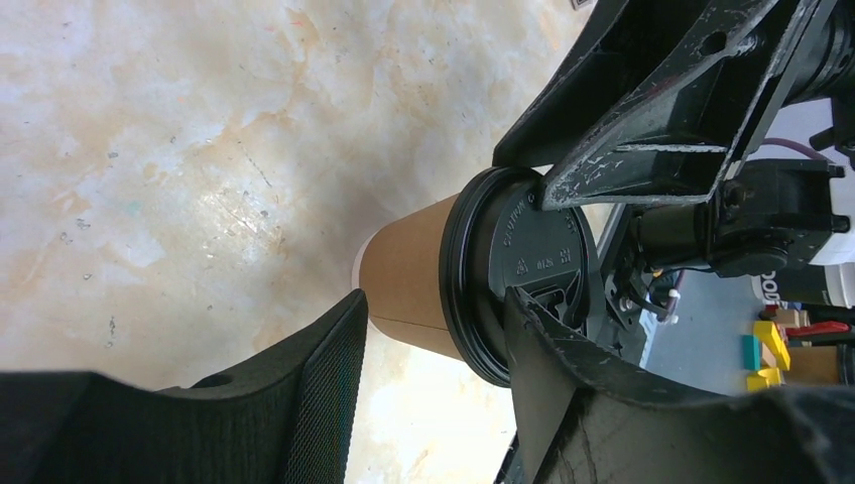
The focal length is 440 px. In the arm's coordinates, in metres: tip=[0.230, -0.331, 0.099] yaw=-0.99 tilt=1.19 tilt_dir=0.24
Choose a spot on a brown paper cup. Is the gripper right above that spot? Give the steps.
Brown paper cup: pixel (399, 264)
Spot straight below the gripper: (434, 298)
Error right in the image ≈ 0.008 m (as if seen from straight overhead; perspective puts the point's pixel left of the landing spot)
Error up in the image ≈ 0.015 m
Image right, in the arm's axes = (cos(yaw), sin(yaw)) = (cos(-0.99), sin(-0.99)) = (0.549, -0.836)
Image up, in the arm's axes = (-sin(yaw), cos(yaw)) = (0.836, 0.549)
Move = error right * image right + error up * image up = 0.008 * (0.549, -0.836) + 0.015 * (0.836, 0.549) = (0.017, 0.002) m
Target = tip + move = (0.230, -0.331) + (0.017, 0.002) = (0.247, -0.329) m
Distance to move = sqrt(0.017^2 + 0.002^2) = 0.017 m
Lined up (within 0.02 m)? 0.017 < 0.02, so yes
